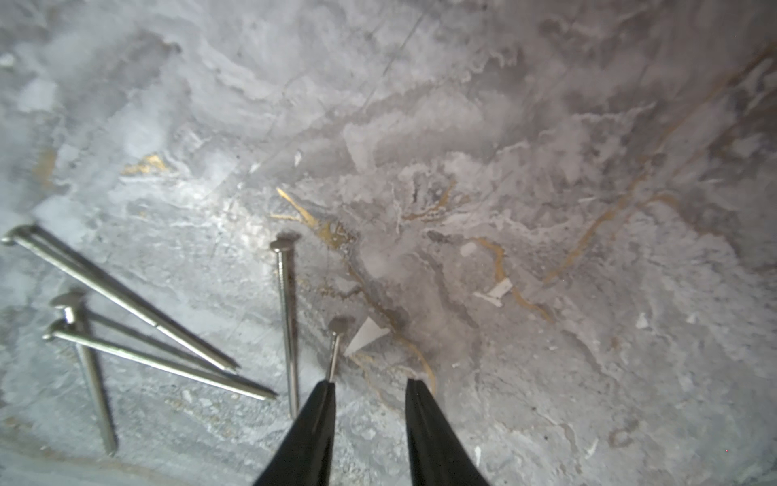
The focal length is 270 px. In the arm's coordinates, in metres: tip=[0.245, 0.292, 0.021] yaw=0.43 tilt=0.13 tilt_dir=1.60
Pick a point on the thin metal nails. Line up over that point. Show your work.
Thin metal nails: at (122, 300)
Going straight down, the gripper lands at: (377, 372)
Offset right in the image ~ -0.083 m
Offset up in the image ~ 0.033 m
Image right, in the arm's axes = (cos(yaw), sin(yaw)) = (cos(0.43), sin(0.43)) = (0.909, 0.417)
Image up, in the arm's axes = (-sin(yaw), cos(yaw)) = (-0.417, 0.909)
Move = offset right * image right + offset up * image up = -0.083 * (0.909, 0.417) + 0.033 * (-0.417, 0.909) = (-0.089, -0.005) m
Target = tip + move = (0.245, 0.292) + (-0.089, -0.005) = (0.156, 0.287) m
Distance to move = sqrt((-0.089)**2 + (-0.005)**2) = 0.089 m
Already lined up (within 0.02 m)? 0.089 >= 0.02, so no
